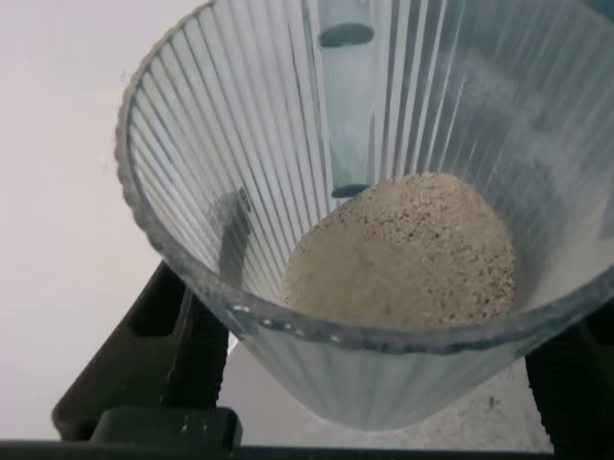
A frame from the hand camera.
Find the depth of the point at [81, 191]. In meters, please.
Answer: ~0.375 m
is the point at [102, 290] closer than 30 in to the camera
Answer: yes
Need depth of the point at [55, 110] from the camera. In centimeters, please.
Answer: ~31.0 cm
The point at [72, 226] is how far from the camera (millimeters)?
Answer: ~410 mm
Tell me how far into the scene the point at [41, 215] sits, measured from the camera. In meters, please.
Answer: ~0.392 m
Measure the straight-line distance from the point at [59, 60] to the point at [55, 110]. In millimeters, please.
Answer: ~41 mm
